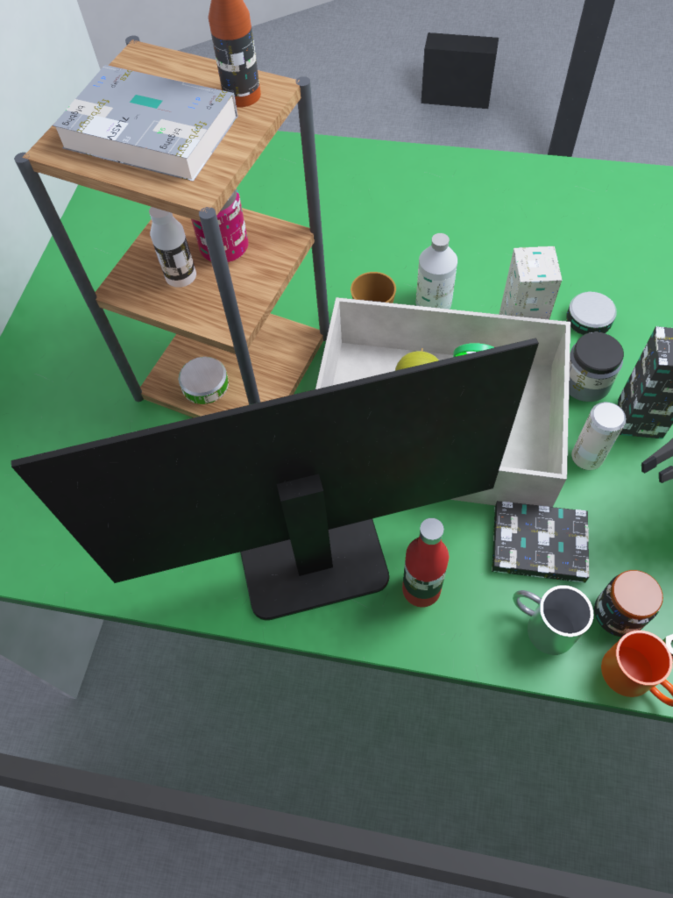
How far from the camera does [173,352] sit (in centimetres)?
138.7

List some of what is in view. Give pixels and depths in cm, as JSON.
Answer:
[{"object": "mug", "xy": [559, 615], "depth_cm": 112.6}, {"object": "can", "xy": [598, 435], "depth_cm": 115.4}]

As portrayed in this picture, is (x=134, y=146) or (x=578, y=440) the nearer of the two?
(x=134, y=146)

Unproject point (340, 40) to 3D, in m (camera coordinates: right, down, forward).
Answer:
(0.018, -1.887, 3.449)

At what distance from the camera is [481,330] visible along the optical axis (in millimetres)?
1300

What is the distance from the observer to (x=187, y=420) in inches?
31.13

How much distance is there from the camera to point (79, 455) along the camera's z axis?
78.6 centimetres

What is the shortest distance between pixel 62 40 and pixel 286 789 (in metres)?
1.78

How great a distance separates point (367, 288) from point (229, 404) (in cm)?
33.9

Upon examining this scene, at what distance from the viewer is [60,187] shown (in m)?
1.58

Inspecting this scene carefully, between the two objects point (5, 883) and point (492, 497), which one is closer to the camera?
point (492, 497)

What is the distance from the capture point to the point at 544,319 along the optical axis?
125.9cm

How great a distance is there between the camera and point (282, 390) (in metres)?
1.33

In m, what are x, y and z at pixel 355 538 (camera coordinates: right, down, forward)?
(0.030, 0.143, 1.195)

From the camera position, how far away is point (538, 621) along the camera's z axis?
105.0 centimetres

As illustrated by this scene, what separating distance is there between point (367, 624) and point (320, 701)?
953mm

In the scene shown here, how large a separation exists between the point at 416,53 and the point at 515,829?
3136 mm

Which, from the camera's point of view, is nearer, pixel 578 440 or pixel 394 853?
pixel 394 853
